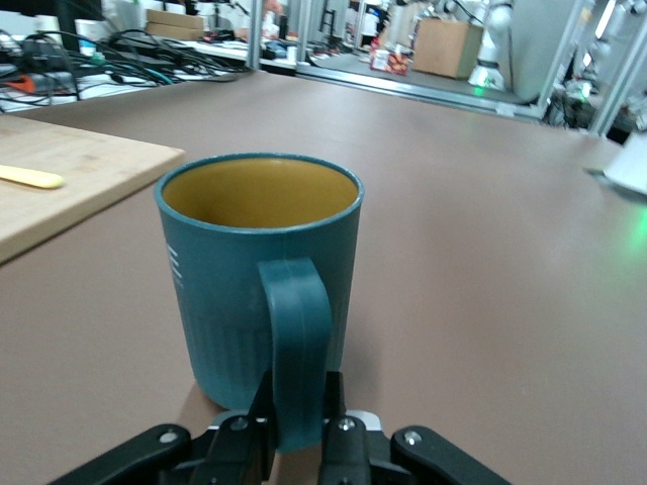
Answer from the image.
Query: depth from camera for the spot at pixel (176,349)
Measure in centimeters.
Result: approximately 21.7 centimeters
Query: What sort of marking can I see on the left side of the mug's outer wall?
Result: There are a few short, pale lines stacked on its side.
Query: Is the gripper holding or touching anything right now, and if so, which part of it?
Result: The gripper's fingers are around the lower part of the mug's handle.
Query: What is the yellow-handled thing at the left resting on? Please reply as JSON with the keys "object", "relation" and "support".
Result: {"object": "yellow-handled thing", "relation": "on", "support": "wooden board"}
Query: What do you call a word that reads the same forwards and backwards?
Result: A palindrome
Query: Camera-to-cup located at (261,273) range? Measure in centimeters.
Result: approximately 12.2 centimeters
